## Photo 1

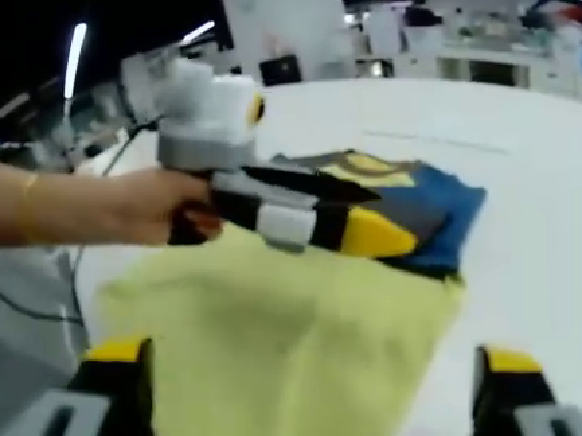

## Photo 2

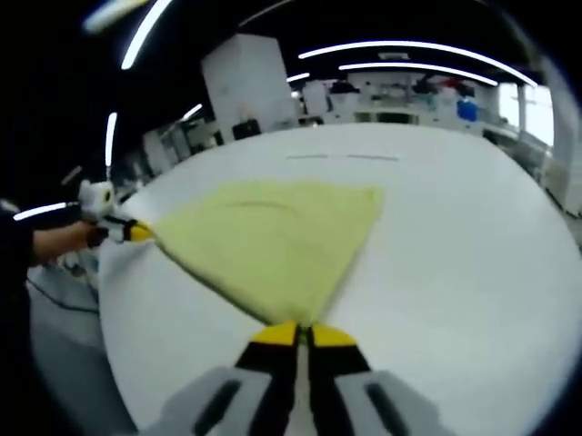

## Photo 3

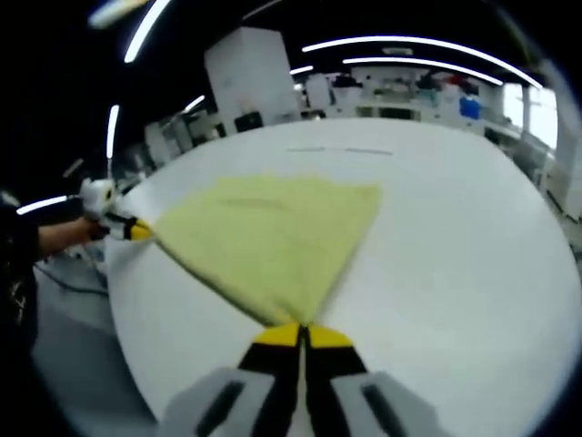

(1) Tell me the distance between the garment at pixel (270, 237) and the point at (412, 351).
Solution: about 7.0 inches
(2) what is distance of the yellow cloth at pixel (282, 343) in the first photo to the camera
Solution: about 8.1 inches
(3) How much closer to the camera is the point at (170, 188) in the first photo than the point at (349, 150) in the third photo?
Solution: 9.8 inches
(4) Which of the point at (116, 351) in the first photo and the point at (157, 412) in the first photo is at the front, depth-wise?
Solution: the point at (116, 351) in the first photo
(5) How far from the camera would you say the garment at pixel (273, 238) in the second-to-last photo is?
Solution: about 8.0 inches
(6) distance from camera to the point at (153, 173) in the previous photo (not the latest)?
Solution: about 162.8 inches
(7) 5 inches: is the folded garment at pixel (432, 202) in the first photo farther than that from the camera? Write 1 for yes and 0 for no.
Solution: 1
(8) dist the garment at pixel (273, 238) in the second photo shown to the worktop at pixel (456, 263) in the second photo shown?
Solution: about 7.4 inches
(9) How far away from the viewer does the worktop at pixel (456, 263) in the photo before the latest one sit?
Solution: about 5.2 inches
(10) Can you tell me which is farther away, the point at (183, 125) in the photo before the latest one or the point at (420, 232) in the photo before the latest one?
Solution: the point at (183, 125) in the photo before the latest one
